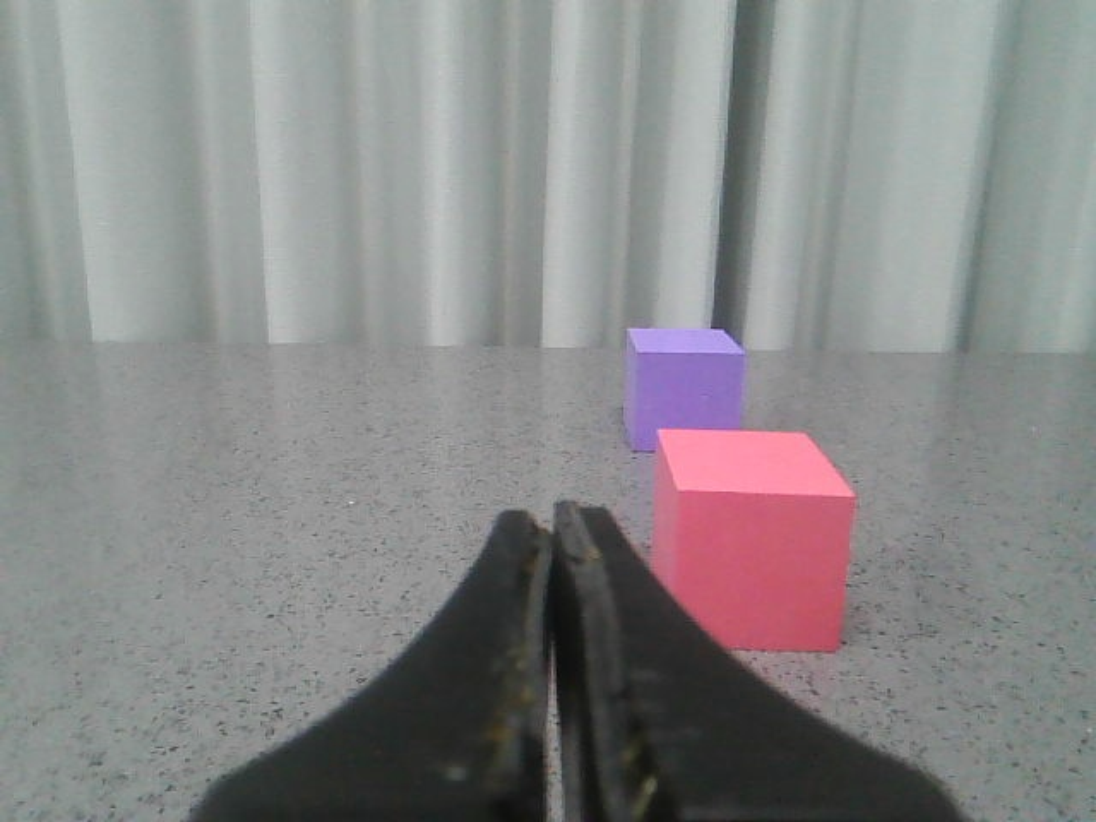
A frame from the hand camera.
Please check if the red-pink cube at 752,536's width goes beyond 3 centimetres. (yes/no)

yes

Need to know the nearer one: the purple cube at 684,387 or the red-pink cube at 752,536.

the red-pink cube

